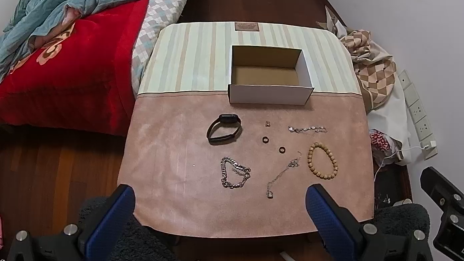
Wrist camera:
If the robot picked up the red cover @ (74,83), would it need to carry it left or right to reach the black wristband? right
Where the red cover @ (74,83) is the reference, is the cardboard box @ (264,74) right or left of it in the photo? right
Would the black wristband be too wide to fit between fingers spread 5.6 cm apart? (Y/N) Y
